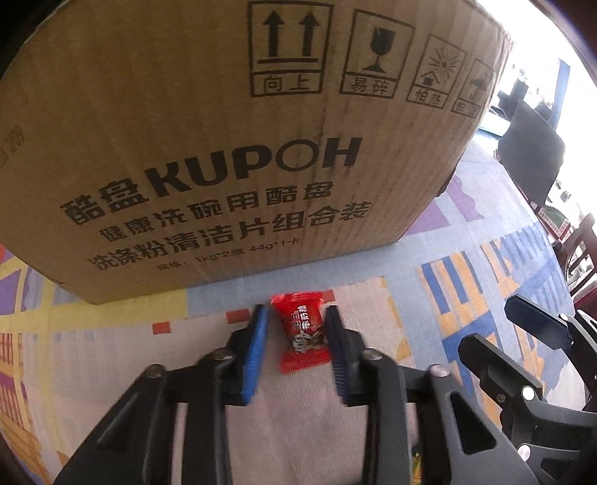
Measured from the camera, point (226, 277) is 12.9 centimetres away.
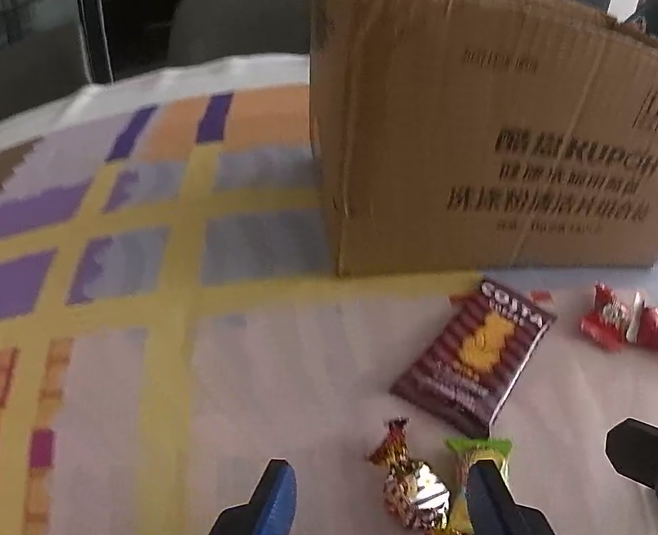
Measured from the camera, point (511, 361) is 18.1 centimetres away.
